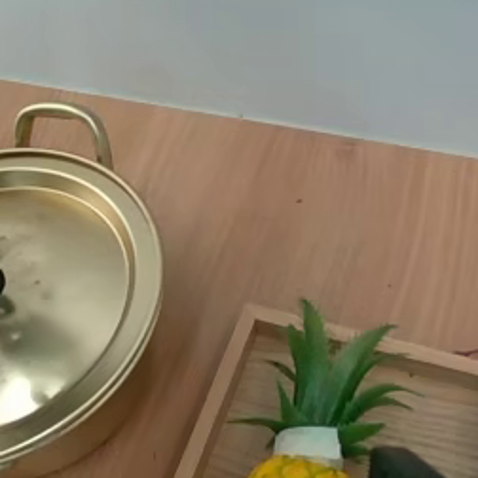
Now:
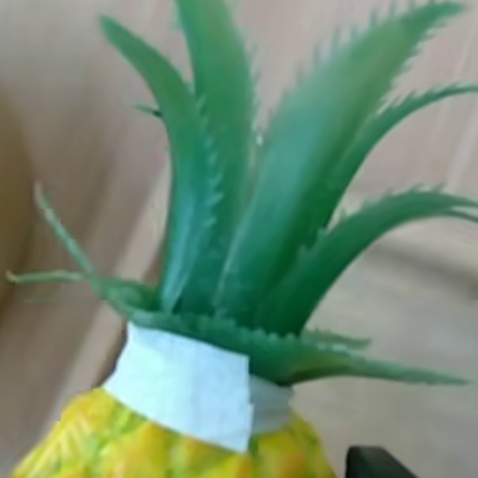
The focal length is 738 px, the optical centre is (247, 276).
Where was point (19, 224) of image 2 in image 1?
[151, 350]
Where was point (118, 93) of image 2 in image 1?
[197, 281]
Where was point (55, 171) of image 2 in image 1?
[162, 324]
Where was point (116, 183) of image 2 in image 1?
[201, 330]
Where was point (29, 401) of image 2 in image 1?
[156, 454]
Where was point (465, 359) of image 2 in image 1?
[410, 408]
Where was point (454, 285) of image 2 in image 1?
[400, 371]
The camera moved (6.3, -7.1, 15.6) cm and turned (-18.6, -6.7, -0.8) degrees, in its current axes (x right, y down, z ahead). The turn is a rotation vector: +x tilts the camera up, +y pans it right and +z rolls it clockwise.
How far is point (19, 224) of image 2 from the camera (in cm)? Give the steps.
Match in image 1: (151, 350)
Lens distortion: small
Corrected for the turn = (151, 350) rotated by (18.6, 6.7, 0.8) degrees = (238, 107)
Shift in x = 238 - 19 = 219 px
Pixels from centre = 238 - 247 = -9 px
Depth = (focal length × move right - pixels from centre × move ahead) / shift = (738 × 6.3 - (-9) × 15.6) / 219 = (4649.4 - (-140.4)) / 219 = 4789.8 / 219 = 21.9 cm
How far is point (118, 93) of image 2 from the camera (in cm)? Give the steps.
Match in image 1: (197, 281)
Lens distortion: small
Corrected for the turn = (197, 281) rotated by (18.6, 6.7, 0.8) degrees = (286, 33)
Shift in x = 286 - 118 = 168 px
Pixels from centre = 286 - 247 = 39 px
Depth = (focal length × move right - pixels from centre × move ahead) / shift = (738 × 6.3 - 39 × 15.6) / 168 = (4649.4 - 608.4) / 168 = 4041 / 168 = 24.1 cm
